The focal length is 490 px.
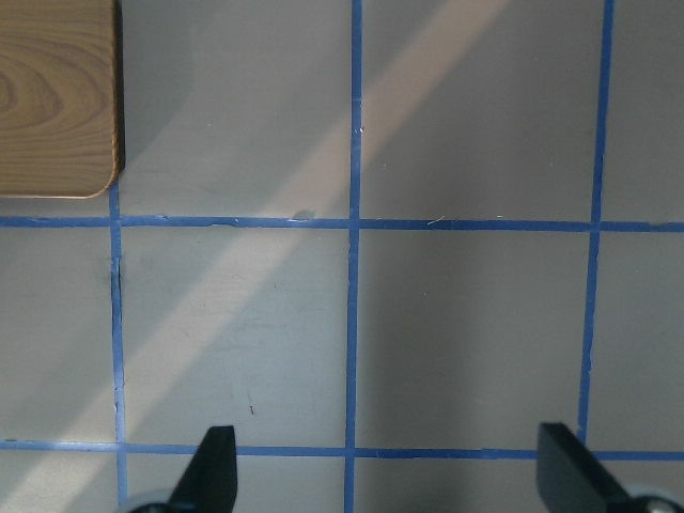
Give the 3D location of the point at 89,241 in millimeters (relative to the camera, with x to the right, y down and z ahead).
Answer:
(-261, -15, 500)

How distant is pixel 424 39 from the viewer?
48.0cm

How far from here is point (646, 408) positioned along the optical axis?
1.674 feet

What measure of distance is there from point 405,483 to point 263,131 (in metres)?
0.39

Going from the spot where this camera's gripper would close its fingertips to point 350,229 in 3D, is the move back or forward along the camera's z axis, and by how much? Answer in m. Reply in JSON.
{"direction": "forward", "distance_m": 0.336}

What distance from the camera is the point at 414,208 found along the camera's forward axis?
1.622ft

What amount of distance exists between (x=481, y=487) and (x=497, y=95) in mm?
403

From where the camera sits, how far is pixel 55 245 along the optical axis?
0.50 metres

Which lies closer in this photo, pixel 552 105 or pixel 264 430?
pixel 552 105

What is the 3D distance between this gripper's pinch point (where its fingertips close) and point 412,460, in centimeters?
39.4

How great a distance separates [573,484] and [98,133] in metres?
0.50

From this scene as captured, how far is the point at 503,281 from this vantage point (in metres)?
0.50

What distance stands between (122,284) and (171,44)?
0.801 ft

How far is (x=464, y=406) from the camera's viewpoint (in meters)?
0.51

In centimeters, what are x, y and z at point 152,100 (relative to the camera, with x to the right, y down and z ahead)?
(-19.2, -15.3, 48.7)

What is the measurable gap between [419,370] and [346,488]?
0.488 ft

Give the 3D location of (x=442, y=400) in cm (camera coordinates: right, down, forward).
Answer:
(10.0, 15.0, 51.2)

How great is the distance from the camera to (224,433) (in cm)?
14.0

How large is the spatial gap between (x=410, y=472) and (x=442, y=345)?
14.0 cm

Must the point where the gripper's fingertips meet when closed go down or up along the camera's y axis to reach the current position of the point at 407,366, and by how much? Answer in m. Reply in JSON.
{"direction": "down", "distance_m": 0.055}

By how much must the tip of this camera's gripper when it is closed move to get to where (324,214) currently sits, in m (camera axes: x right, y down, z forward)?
(-0.034, -0.100, 0.335)

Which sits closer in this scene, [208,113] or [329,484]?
[208,113]

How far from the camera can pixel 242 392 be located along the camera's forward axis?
0.51m

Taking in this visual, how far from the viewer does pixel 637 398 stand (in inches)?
20.05
